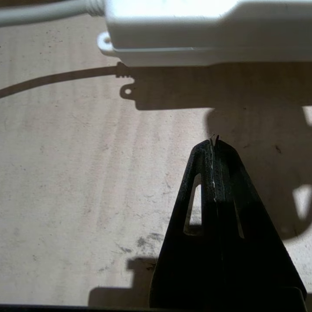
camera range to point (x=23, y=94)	173 mm
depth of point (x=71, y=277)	131 mm
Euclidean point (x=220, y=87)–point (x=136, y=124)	50 mm
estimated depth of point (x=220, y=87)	152 mm
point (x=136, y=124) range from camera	153 mm
